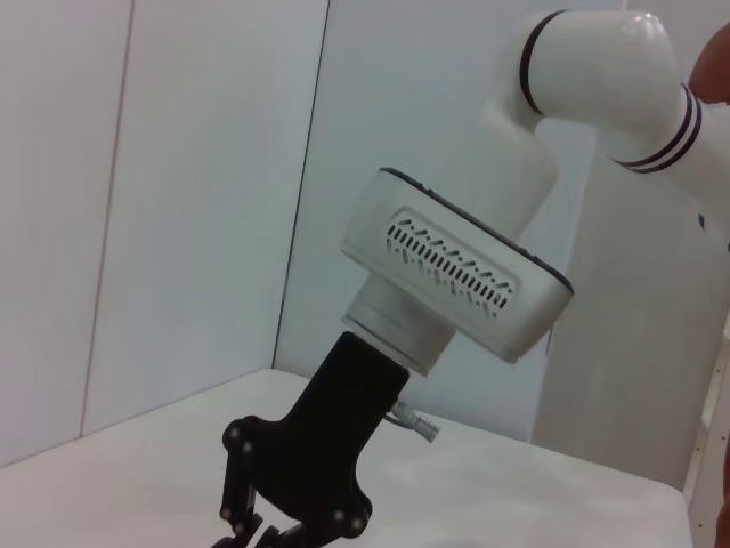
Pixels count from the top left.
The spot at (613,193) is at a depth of 1.801 meters.
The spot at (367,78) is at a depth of 1.001 meters.
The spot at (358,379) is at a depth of 0.397 meters.
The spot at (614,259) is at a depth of 1.807 meters.
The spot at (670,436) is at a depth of 1.815 meters.
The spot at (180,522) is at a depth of 0.583 meters.
